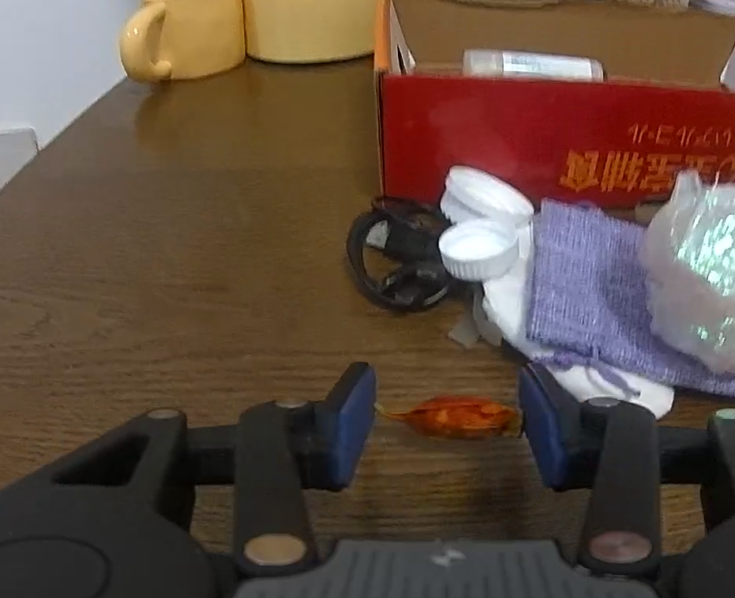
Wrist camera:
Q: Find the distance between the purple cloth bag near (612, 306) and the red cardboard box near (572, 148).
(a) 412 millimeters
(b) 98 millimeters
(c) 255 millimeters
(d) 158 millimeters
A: (b)
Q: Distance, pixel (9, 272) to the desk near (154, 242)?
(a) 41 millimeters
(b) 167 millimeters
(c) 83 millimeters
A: (c)
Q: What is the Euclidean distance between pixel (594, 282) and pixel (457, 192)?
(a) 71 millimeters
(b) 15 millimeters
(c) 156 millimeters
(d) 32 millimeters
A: (a)
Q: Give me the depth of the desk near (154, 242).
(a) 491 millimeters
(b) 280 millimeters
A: (b)
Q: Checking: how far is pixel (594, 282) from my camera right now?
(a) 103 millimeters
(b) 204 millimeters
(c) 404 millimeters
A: (b)
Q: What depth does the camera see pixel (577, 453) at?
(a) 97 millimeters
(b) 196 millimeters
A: (a)
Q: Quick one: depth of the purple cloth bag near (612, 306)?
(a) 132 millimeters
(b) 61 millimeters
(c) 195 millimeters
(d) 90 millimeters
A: (c)
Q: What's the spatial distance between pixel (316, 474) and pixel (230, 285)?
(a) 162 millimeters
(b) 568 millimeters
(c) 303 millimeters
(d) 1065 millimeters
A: (a)
